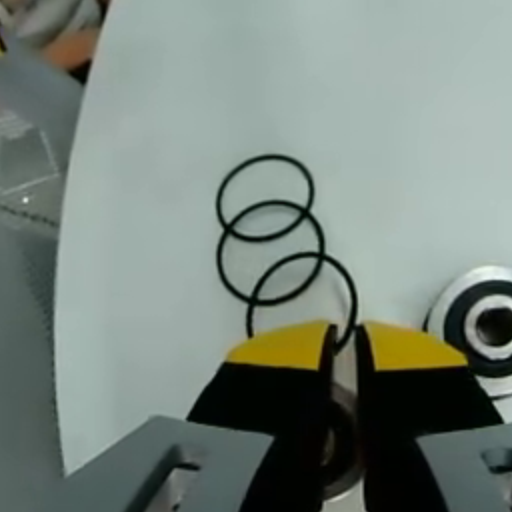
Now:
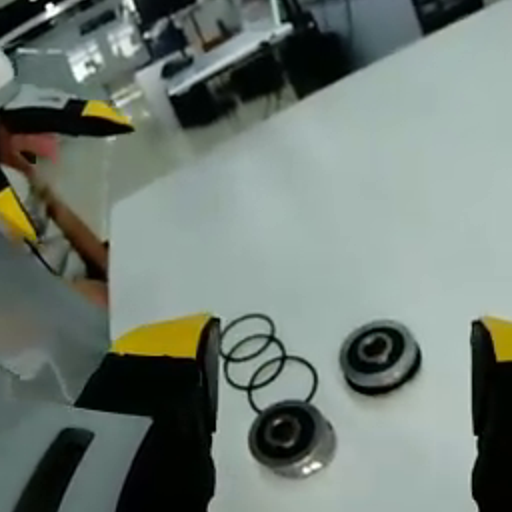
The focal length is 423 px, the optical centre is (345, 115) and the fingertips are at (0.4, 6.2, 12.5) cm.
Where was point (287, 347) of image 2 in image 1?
[322, 232]
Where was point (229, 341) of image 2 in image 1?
[234, 198]
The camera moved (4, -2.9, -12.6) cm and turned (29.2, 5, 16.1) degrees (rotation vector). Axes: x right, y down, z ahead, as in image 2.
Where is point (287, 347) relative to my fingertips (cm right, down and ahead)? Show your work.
Match in image 1: (322, 232)
Lens distortion: too large to triangulate
Depth ≈ 23.9 cm
Right of the camera ≈ -3.7 cm
Down from the camera ≈ 14.7 cm
From the fingertips = (right, down, depth) - fingertips = (-3.7, 14.7, 23.9) - (0.4, 6.2, 12.5) = (-4.1, 8.5, 11.4) cm
Between the fingers? no
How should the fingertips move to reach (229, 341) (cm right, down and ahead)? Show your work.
Match in image 1: (234, 198)
Lens distortion: too large to triangulate
Depth ≈ 25.7 cm
Right of the camera ≈ -8.1 cm
Down from the camera ≈ 15.7 cm
From the fingertips = (right, down, depth) - fingertips = (-8.1, 15.7, 25.7) - (0.4, 6.2, 12.5) = (-8.5, 9.5, 13.2) cm
Between the fingers? no
